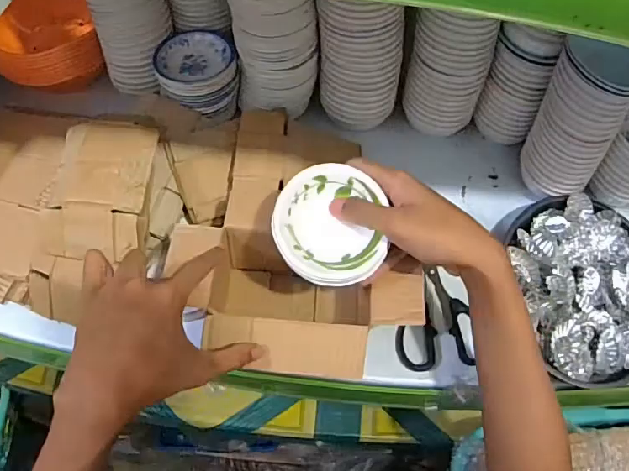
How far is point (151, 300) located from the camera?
32.8 cm

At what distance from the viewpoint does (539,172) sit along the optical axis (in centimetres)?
54.8

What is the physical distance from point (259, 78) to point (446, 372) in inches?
14.02

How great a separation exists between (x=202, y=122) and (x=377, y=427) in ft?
1.30

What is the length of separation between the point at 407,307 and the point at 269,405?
0.25m

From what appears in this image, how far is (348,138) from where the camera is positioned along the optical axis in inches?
22.81

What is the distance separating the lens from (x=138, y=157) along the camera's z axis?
1.481 feet

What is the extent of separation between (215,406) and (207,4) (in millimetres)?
479

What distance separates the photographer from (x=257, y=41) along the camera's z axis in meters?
0.49

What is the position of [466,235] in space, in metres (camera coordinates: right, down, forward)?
(0.110, 0.002, 0.363)

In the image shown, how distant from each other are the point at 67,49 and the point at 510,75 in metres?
0.51

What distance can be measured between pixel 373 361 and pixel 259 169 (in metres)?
0.21

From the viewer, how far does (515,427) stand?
35.8cm

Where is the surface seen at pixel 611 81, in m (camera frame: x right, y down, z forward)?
(0.294, -0.138, 0.425)

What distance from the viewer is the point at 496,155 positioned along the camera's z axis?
1.952 ft

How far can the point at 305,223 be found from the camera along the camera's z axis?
395 mm

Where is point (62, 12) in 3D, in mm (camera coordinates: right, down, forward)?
(-346, -304, 603)

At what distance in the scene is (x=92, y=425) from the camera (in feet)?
0.91
